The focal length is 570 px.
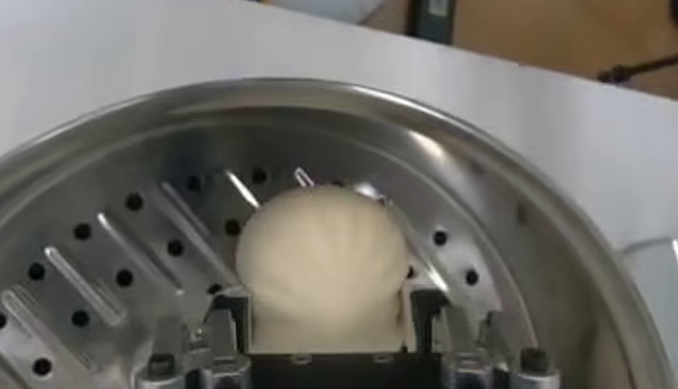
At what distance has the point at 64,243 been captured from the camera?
0.216 metres

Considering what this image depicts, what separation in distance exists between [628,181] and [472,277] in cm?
27.5

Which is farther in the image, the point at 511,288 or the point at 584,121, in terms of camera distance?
the point at 584,121

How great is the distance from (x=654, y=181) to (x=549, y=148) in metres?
0.104

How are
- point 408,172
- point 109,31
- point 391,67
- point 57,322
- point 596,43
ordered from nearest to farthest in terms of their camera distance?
point 57,322, point 408,172, point 109,31, point 391,67, point 596,43

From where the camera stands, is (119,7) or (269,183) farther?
(119,7)

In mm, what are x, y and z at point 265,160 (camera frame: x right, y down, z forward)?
(-31, -14, 238)

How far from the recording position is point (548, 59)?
4.324 feet

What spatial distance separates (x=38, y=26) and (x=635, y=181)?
0.468 metres

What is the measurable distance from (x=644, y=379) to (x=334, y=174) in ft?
0.463

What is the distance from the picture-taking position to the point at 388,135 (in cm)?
24.0

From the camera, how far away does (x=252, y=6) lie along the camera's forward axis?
1.266ft

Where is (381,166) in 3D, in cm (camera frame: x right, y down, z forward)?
(1.8, -1.3, 25.1)

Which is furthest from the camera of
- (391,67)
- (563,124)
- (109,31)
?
(563,124)

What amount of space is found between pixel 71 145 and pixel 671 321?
50.2cm

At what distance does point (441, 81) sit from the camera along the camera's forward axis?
43.0cm

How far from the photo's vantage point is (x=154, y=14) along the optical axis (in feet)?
1.205

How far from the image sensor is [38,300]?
215 millimetres

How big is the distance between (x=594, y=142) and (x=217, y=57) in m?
0.308

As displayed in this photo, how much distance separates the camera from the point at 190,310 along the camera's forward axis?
0.232m

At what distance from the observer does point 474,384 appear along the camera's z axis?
5.98 inches

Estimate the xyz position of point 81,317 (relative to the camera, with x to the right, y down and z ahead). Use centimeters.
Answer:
(-10.3, 4.9, 22.1)

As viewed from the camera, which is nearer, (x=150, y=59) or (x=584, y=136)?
(x=150, y=59)
